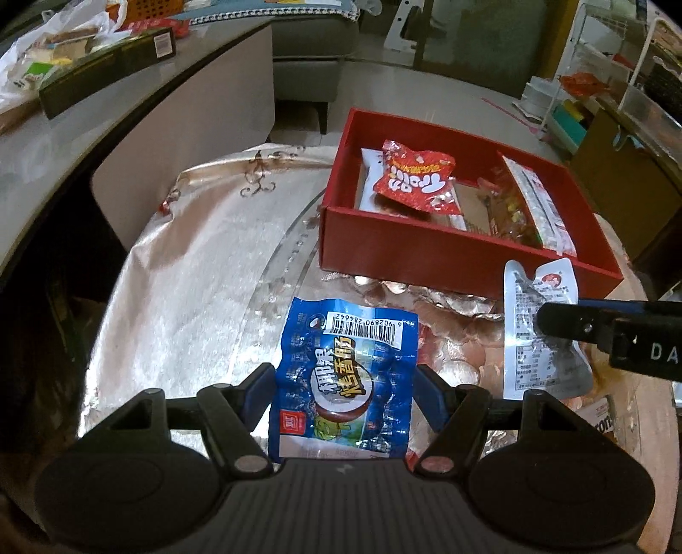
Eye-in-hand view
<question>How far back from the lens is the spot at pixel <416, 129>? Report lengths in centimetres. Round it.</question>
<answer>31 centimetres.</answer>
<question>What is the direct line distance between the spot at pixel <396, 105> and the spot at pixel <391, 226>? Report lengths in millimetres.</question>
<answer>1098 millimetres.</answer>
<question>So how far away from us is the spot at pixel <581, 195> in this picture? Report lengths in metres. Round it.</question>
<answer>0.27 metres.</answer>
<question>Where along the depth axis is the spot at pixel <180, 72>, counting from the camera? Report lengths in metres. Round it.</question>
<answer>0.24 metres.</answer>
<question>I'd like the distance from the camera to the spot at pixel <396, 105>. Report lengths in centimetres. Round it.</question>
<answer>105 centimetres.</answer>
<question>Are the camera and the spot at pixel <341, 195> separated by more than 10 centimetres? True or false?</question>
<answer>True.</answer>
